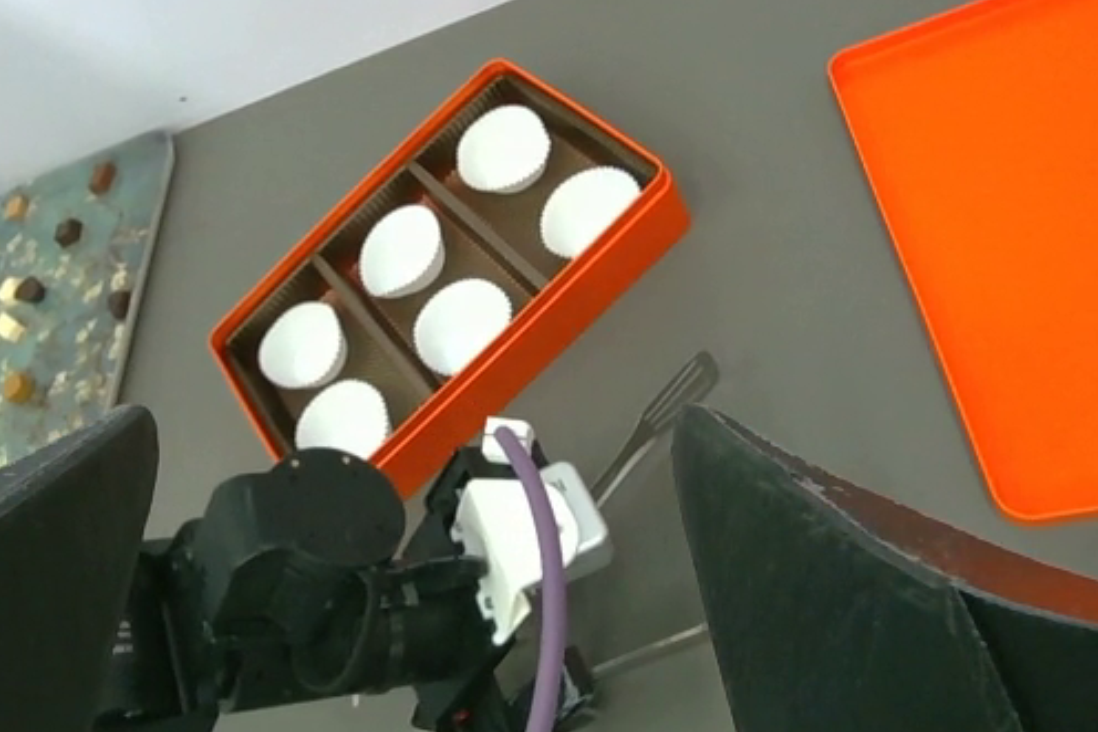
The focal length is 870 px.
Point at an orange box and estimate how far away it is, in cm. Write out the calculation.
Position in the image: (490, 231)
Opposite edges: (271, 452), (607, 124)
Apparent size = √((607 - 271)² + (452 - 124)²) = 470 px
Physical size ≈ 32.4 cm
Distance from the camera = focal length × physical size / apparent size = 870 × 32.4 / 470 = 60.0 cm
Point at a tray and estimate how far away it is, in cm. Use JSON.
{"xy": [992, 113], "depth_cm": 51.4}
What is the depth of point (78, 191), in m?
0.99
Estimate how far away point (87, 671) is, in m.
0.12
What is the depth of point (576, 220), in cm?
59.1
